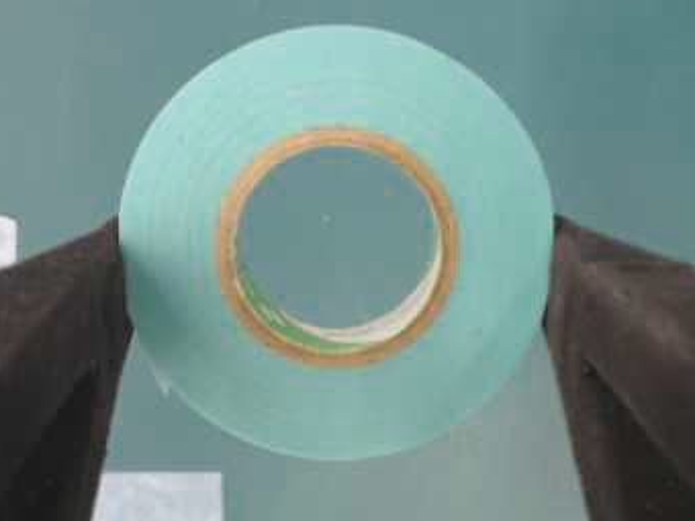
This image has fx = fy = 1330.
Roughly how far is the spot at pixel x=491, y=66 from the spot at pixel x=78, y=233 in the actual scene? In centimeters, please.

about 9.5 cm

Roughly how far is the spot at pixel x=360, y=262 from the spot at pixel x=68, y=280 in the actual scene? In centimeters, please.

about 16.4 cm

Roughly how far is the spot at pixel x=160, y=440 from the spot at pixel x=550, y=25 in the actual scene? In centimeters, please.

about 12.3 cm

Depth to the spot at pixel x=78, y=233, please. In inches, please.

about 11.1 in

